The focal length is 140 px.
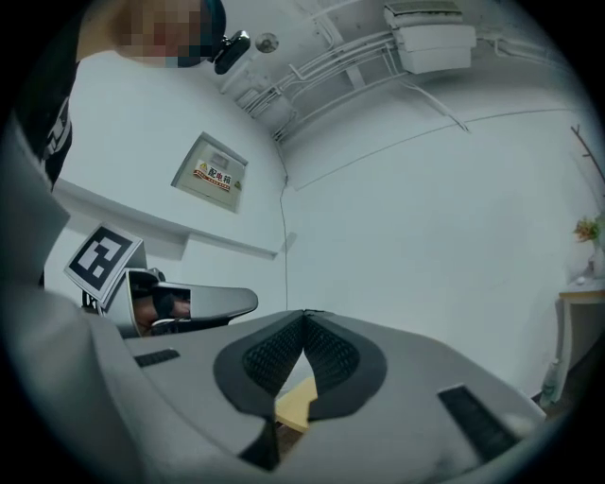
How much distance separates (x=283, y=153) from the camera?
1659 millimetres

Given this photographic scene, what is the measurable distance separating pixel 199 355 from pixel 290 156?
184.2cm

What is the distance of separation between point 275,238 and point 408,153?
121.6 centimetres

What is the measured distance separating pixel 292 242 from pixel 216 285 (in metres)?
0.680

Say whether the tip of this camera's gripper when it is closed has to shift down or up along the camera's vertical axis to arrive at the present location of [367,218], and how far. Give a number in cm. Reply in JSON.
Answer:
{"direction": "up", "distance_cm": 19.0}

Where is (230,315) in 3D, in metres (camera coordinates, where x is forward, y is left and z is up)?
(0.110, 0.066, -0.068)

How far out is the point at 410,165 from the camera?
0.797 meters

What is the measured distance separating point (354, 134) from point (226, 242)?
141.6 centimetres

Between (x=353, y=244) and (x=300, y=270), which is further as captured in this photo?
(x=300, y=270)

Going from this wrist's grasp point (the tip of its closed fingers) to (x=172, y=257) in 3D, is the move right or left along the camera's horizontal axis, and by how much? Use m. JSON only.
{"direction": "left", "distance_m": 0.686}

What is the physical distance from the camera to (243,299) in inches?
5.05

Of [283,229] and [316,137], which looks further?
[316,137]

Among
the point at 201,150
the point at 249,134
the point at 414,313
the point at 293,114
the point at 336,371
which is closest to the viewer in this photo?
the point at 336,371

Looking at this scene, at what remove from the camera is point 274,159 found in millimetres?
1453

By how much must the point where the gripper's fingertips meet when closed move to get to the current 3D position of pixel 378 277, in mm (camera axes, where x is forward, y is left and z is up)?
(671, -451, -175)

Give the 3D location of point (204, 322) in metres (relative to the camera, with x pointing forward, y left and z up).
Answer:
(0.095, 0.082, -0.070)

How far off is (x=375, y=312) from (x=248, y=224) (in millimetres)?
994

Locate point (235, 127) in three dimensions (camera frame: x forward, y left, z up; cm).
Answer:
(107.4, 64.6, 106.6)

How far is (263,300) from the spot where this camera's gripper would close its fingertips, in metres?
0.968

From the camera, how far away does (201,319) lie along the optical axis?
91mm

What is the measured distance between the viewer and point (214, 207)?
77.1 cm

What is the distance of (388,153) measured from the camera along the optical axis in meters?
0.906

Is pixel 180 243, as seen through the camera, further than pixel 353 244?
No

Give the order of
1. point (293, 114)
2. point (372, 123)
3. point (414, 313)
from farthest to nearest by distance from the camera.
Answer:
1. point (293, 114)
2. point (372, 123)
3. point (414, 313)

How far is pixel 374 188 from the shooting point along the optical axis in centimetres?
92.2

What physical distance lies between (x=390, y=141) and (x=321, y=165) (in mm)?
638

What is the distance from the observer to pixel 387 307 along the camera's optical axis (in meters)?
0.703
